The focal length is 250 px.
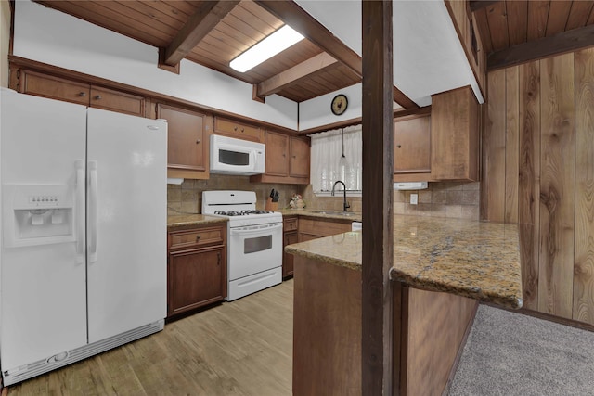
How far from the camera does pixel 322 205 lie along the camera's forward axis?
3.91 m

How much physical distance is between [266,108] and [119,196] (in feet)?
7.09

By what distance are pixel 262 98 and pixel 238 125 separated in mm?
537

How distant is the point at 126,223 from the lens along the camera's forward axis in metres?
1.89

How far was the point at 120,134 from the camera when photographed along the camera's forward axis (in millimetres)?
1854

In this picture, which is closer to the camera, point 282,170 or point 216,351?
point 216,351

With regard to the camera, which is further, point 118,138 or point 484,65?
point 484,65

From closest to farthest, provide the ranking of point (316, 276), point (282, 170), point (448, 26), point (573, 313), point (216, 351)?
1. point (316, 276)
2. point (448, 26)
3. point (216, 351)
4. point (573, 313)
5. point (282, 170)

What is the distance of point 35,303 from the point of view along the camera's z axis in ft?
5.04

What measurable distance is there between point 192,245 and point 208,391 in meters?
1.24

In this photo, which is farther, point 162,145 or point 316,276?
point 162,145

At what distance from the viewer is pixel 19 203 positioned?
1466 mm

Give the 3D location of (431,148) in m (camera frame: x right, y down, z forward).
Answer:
(1.33, -0.49, 2.52)

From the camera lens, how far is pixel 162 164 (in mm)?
2088

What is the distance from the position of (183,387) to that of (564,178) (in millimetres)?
3325

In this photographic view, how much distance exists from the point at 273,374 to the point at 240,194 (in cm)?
219

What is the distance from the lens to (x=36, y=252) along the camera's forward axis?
1.54m

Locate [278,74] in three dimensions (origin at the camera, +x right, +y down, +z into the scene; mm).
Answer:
(-214, -1460, 3000)

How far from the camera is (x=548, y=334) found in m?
2.04

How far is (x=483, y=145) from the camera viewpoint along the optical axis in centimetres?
254

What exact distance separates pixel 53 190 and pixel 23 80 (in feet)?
3.15

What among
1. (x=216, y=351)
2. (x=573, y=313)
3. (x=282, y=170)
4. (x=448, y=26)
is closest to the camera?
(x=448, y=26)

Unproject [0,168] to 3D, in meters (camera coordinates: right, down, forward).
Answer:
(-1.66, -0.17, 1.42)
